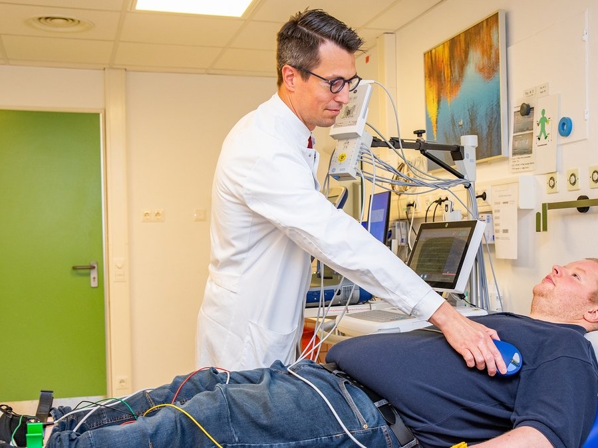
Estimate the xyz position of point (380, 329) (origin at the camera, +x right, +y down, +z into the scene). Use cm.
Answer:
(27, 35, 209)

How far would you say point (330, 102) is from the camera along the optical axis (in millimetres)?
1730

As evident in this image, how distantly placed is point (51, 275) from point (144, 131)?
1081 millimetres

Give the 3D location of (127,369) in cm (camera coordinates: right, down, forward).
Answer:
(-109, 92, 400)

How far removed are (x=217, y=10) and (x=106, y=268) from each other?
6.06 feet

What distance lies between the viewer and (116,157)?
3.95 meters

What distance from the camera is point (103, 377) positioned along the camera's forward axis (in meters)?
4.05

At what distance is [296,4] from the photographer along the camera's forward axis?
2.93 metres

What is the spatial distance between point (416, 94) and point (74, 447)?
2.62m

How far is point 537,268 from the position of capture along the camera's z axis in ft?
7.97

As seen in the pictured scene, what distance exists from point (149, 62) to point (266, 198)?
2.60 meters

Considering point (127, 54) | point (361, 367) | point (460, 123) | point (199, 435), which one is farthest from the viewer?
point (127, 54)

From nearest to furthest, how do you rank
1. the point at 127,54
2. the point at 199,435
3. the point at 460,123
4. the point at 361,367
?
the point at 199,435, the point at 361,367, the point at 460,123, the point at 127,54

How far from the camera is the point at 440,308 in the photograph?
1446mm

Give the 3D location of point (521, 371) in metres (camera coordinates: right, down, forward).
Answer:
(0.48, 0.32, 1.37)

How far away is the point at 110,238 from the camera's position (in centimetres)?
396

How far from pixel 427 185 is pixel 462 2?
1120 mm

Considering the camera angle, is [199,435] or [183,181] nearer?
[199,435]

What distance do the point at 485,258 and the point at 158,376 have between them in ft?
7.64

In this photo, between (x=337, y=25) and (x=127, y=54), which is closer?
(x=337, y=25)

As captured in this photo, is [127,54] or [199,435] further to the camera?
[127,54]

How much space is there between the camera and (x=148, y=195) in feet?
13.3

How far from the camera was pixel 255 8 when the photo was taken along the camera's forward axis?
2.99 meters
